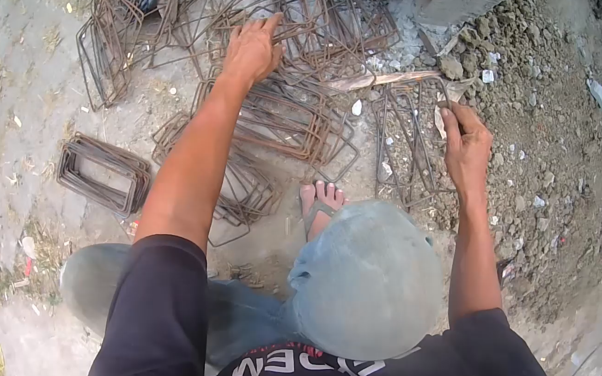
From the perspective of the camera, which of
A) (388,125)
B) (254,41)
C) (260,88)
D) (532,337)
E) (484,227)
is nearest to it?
(484,227)

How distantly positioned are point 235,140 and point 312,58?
246 millimetres

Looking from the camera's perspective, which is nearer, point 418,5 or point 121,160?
point 418,5

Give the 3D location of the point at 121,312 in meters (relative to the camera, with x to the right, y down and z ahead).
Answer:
(-0.151, 0.107, 0.190)

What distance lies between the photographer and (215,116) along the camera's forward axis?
0.354m

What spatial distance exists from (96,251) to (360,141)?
542mm

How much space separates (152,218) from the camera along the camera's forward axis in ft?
0.848

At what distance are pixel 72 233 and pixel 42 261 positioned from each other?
0.766ft

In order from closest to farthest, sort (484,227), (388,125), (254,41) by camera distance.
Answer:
(484,227) → (254,41) → (388,125)

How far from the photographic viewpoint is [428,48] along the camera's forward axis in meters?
0.564

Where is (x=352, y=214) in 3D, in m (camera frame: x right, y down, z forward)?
(0.041, 0.021, 0.227)

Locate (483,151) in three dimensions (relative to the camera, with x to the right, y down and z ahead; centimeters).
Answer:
(26.8, -5.4, 35.2)

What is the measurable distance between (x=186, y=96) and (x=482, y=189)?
610 mm

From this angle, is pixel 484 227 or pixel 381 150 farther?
pixel 381 150

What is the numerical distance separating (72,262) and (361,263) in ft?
1.141

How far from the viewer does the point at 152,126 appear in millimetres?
588

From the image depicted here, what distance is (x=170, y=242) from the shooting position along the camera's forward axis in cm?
24.3

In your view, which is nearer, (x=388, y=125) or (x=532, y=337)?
(x=388, y=125)

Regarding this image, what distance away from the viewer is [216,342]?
1.200 ft

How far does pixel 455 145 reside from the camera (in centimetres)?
37.4

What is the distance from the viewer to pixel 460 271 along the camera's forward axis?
386mm

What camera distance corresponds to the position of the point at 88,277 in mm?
271

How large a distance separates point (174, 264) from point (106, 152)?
0.487 m
